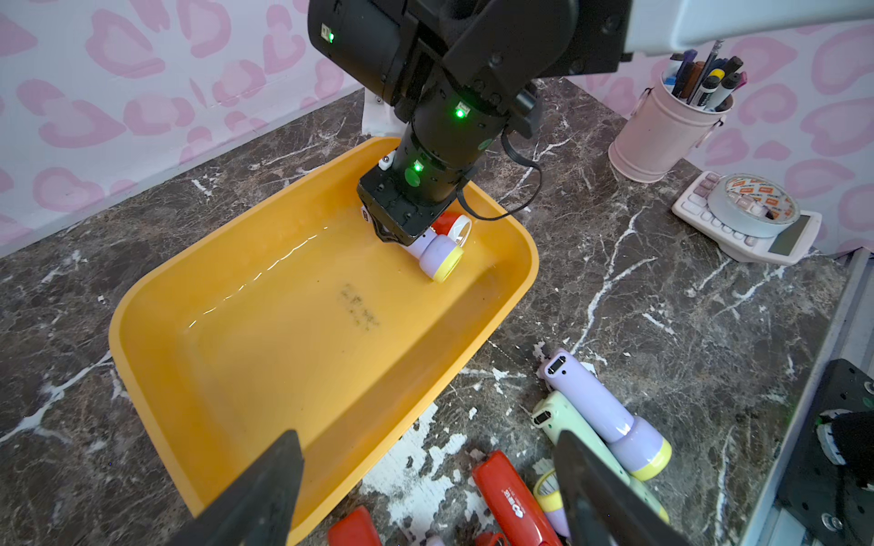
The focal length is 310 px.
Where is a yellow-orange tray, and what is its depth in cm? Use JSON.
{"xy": [283, 331], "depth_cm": 32.8}
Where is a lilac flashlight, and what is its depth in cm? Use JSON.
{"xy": [437, 253], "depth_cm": 33.4}
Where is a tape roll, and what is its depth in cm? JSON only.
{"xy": [753, 213], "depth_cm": 39.8}
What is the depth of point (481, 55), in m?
0.134
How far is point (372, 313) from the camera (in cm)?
34.5
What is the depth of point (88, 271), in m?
0.348
